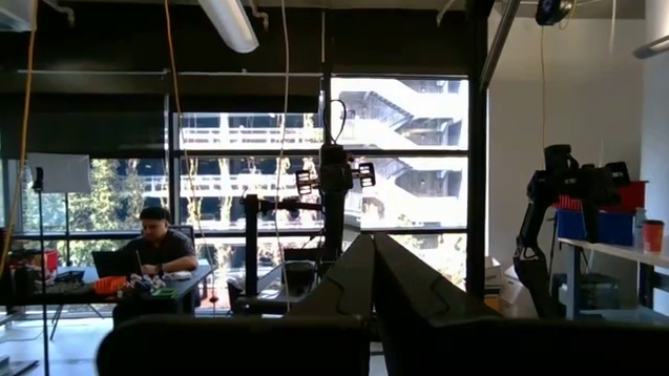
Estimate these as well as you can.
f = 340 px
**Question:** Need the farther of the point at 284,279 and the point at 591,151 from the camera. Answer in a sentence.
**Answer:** The point at 591,151 is the farther one.

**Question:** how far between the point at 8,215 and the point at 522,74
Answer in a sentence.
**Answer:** It comes to 4.83 meters.

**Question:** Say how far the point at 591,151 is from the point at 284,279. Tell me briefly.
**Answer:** Approximately 3.05 meters.

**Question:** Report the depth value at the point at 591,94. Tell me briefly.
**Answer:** Depth: 2.99 meters.

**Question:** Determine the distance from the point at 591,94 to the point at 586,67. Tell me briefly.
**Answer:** About 0.24 meters apart.

